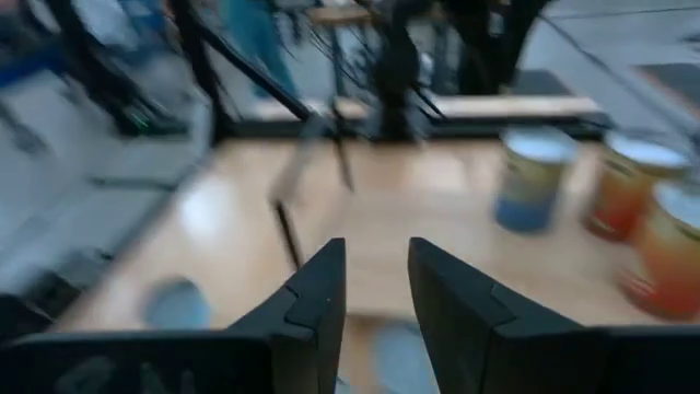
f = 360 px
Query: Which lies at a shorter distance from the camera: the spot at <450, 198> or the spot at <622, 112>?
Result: the spot at <450, 198>
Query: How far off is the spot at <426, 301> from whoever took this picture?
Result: 9.0cm
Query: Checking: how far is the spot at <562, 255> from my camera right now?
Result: 36.7cm
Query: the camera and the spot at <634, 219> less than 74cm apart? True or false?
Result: true
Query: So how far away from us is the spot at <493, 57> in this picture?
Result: 31.7cm
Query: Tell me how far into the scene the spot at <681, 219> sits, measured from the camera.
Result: 25.7cm
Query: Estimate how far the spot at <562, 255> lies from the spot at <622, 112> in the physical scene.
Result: 278.1cm
